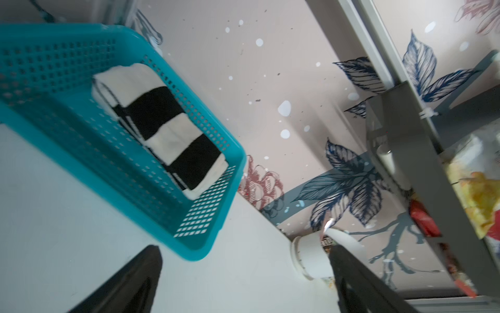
To be level with the roll at x=159, y=127, the gripper must still advance 22.7 cm.
Measured left/right from the fingertips, the roll at x=159, y=127 sits 15.2 cm left.
